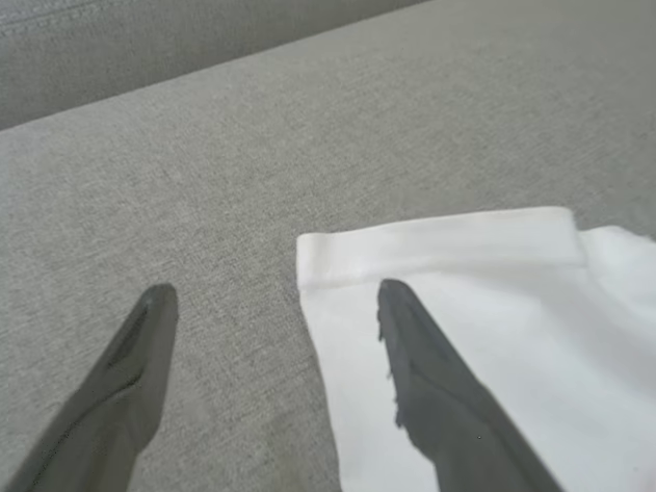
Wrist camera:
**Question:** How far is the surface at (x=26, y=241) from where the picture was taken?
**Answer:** I'd estimate 0.156m.

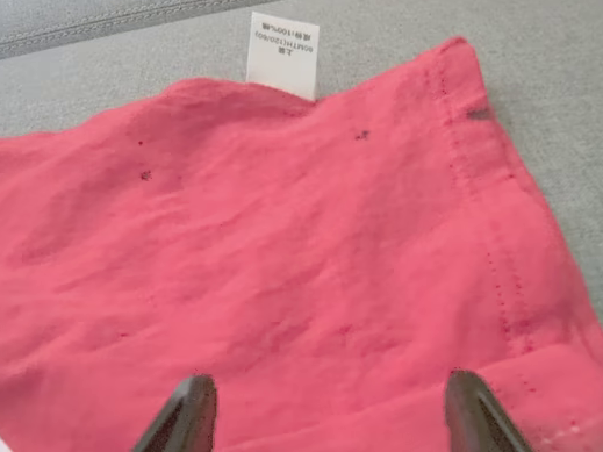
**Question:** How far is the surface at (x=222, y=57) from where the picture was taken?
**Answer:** I'd estimate 0.280m.

